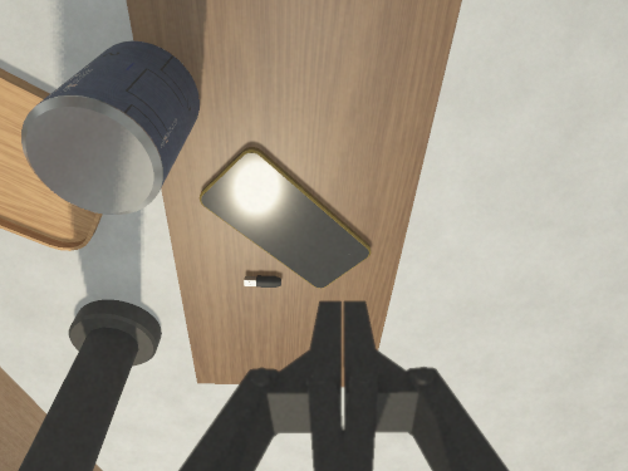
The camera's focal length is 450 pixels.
**Question:** What depth does the camera see point (x=297, y=83) at? Tell me briefly.
**Answer:** I'd say 13.4 inches.

**Question:** How far off is the plug at (x=263, y=281) from whoever took this picture? Tell me briefly.
**Answer:** Its depth is about 17.8 inches.

**Question:** Which is nearer to the camera, would you say: the phone at (x=284, y=219) or the can at (x=113, y=128)? Tell me briefly.
**Answer:** Looks like the can.

**Question:** depth of point (x=416, y=44)
Tell me briefly.
**Answer:** The camera is 12.7 inches from point (x=416, y=44).

**Question:** What's the depth of point (x=513, y=328) in this frame? Tell me briefly.
**Answer:** That's 20.1 inches.

